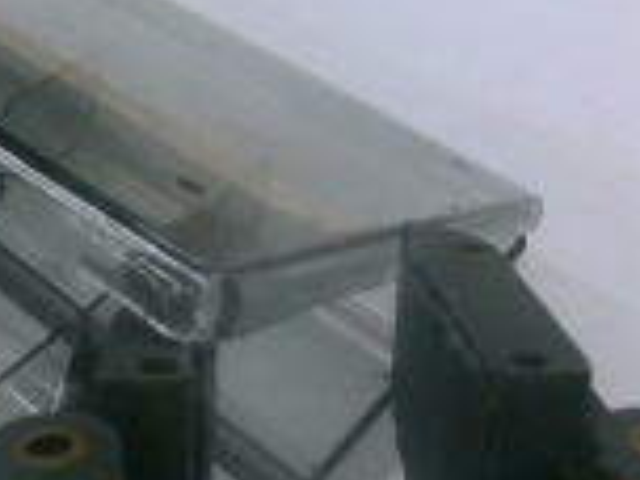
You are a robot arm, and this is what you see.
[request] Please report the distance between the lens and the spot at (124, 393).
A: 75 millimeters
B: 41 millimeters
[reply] A
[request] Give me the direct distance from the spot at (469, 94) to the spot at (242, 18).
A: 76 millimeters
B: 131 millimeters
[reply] A
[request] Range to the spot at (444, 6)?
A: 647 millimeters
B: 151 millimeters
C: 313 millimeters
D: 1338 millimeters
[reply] C
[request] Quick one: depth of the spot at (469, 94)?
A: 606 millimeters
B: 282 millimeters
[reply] B
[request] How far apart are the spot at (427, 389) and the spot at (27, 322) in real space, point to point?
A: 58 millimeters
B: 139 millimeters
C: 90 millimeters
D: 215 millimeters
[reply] B
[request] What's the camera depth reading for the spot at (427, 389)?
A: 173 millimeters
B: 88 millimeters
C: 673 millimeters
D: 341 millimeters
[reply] B
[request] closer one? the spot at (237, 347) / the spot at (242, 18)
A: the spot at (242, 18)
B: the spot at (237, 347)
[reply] B
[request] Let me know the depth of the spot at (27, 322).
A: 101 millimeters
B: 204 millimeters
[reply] B
